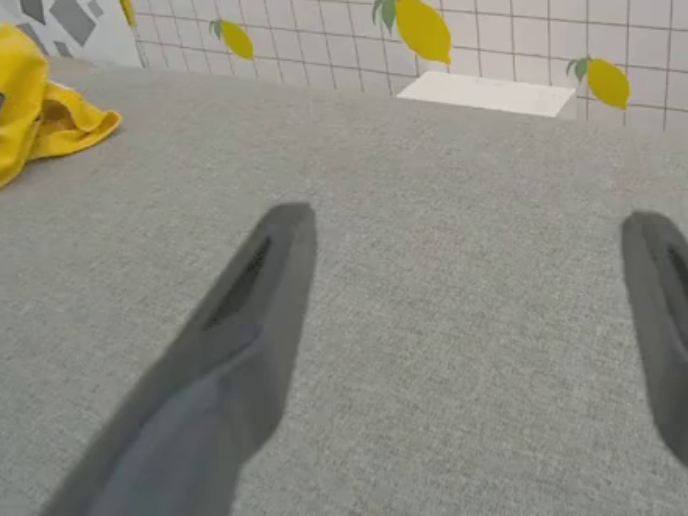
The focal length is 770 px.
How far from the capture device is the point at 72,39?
1.365m

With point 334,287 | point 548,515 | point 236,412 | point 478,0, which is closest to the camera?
point 236,412

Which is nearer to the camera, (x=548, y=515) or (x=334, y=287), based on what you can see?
(x=548, y=515)

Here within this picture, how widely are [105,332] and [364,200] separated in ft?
0.397

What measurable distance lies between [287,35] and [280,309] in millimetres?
1077

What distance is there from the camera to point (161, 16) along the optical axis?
4.022ft

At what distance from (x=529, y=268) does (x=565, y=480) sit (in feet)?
0.312

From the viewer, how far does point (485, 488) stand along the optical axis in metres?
0.220

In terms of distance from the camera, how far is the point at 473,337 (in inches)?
10.52

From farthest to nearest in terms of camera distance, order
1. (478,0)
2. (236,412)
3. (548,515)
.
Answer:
(478,0)
(548,515)
(236,412)

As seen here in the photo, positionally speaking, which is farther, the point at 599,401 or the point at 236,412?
the point at 599,401

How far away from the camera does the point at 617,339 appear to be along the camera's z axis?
0.833 feet

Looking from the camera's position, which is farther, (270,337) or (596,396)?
(596,396)

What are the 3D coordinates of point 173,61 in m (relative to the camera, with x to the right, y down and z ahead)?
(-0.275, -0.321, 1.256)

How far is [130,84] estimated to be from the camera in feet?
1.773

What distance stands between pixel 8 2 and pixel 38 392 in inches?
51.97

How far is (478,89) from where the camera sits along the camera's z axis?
0.939 meters

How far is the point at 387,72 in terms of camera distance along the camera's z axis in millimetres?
1037

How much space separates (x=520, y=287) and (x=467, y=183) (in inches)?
3.25

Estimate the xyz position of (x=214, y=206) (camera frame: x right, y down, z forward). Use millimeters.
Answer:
(-60, -25, 370)

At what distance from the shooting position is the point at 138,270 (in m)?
0.337

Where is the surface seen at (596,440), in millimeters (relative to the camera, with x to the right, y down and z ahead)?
(74, 53, 224)
